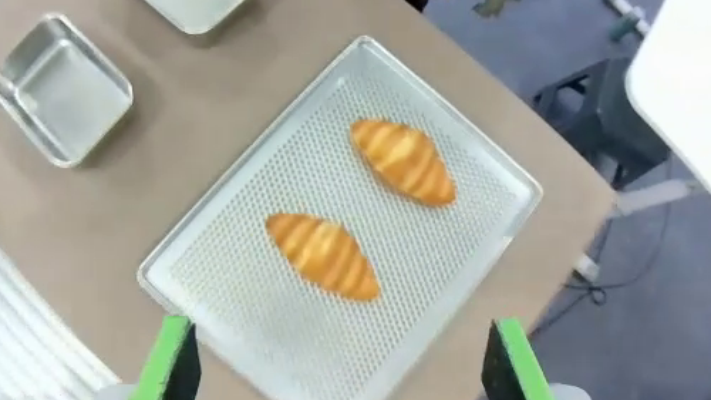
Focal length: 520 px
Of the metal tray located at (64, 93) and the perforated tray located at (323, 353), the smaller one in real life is the metal tray.
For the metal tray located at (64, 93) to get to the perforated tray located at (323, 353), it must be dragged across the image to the right.
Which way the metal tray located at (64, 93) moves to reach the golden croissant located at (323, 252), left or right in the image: right.
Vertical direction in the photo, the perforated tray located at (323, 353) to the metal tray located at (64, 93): up.
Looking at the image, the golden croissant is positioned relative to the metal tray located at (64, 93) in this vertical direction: down.
